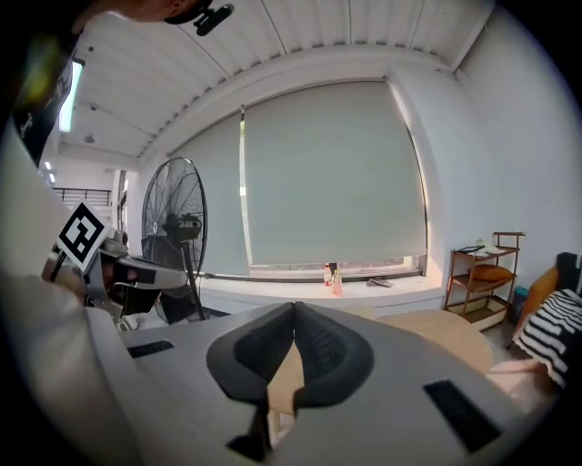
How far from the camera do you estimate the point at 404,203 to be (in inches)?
42.90

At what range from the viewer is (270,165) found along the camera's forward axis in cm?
141.7

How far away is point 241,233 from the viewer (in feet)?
5.126

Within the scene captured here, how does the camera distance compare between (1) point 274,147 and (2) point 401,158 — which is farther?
(1) point 274,147

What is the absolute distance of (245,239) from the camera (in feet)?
5.094

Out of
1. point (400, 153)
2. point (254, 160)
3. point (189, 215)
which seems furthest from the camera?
point (254, 160)

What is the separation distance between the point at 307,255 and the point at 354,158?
3.510 feet

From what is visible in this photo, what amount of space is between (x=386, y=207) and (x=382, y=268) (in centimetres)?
74.0

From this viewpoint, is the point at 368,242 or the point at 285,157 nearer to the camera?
the point at 368,242

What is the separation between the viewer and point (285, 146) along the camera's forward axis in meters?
1.359

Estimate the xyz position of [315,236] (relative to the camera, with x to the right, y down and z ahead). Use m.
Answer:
(0.228, 0.032, 1.336)

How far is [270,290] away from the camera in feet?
4.500

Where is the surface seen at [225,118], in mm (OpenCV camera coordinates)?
(-997, -1705, 1582)

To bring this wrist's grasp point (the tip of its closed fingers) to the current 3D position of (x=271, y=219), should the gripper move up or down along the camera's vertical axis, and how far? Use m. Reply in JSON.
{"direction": "up", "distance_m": 0.193}

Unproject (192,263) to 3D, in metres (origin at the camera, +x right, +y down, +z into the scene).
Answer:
(-0.653, 0.200, 0.777)

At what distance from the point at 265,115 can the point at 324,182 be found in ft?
3.909

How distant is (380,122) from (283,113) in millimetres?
1110

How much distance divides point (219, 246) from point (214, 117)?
194.1cm

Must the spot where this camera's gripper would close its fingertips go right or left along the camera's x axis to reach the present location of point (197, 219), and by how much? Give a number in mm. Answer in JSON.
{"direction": "left", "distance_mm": 608}

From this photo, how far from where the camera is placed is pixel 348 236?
1252 mm

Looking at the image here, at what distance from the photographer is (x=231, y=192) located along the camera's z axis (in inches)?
62.05

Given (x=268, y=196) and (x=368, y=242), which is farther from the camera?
(x=268, y=196)

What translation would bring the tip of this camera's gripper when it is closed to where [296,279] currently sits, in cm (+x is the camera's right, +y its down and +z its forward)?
(5.3, 48.0, 140.6)

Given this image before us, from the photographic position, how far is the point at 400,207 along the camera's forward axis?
110.2 centimetres

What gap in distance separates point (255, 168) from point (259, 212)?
517mm

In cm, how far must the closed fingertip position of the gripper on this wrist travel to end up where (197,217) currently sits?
93.1

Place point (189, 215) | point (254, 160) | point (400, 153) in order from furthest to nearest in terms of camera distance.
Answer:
point (254, 160)
point (400, 153)
point (189, 215)
